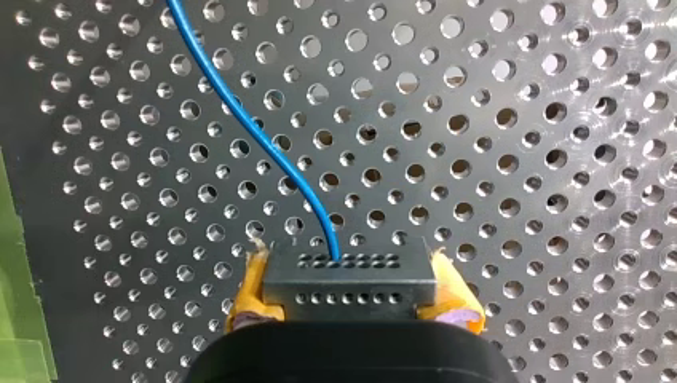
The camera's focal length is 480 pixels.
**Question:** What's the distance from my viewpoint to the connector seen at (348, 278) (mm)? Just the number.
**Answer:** 123

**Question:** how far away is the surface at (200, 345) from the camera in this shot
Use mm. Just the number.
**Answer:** 258

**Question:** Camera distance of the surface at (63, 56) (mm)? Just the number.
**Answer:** 223

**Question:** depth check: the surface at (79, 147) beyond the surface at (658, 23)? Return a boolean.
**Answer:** True

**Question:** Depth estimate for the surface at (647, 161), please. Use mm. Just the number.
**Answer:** 207

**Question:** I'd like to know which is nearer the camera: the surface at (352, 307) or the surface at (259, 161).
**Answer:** surface at (352, 307)

